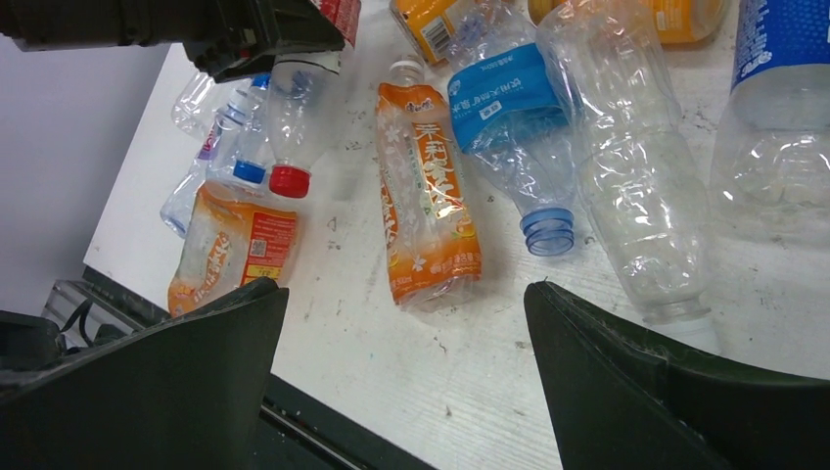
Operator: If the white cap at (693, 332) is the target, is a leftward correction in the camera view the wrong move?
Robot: yes
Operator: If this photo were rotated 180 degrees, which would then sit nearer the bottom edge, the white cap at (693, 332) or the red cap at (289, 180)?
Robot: the red cap
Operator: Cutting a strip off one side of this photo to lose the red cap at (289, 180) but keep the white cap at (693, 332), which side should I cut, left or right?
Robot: left
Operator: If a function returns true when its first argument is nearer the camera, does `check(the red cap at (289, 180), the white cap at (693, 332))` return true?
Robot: no
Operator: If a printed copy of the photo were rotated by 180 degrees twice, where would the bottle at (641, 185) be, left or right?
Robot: right
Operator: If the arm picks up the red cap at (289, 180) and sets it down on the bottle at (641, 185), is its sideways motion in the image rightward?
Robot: yes
